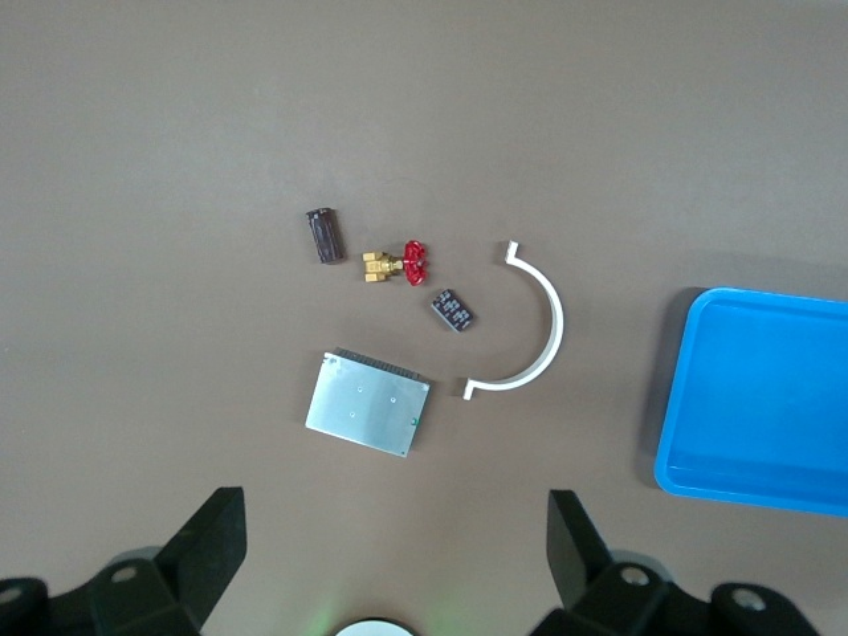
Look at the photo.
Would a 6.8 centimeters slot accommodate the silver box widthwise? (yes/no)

no

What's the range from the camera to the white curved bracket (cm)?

60.8 centimeters

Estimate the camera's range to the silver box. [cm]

61.6 centimeters

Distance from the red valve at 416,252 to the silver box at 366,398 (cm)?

18.3 centimeters

